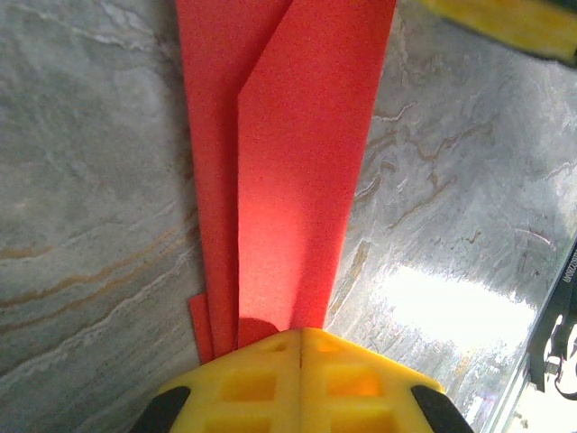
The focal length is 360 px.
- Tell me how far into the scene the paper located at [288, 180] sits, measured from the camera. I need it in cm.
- 7.9 centimeters.
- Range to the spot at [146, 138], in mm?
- The spot at [146, 138] sits about 61 millimeters away.
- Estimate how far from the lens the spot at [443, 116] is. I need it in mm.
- It's 128 millimeters away.
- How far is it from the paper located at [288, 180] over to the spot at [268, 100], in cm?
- Around 1.8 centimeters.
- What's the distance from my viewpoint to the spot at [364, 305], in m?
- About 0.114 meters.
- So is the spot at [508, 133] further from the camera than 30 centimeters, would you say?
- no
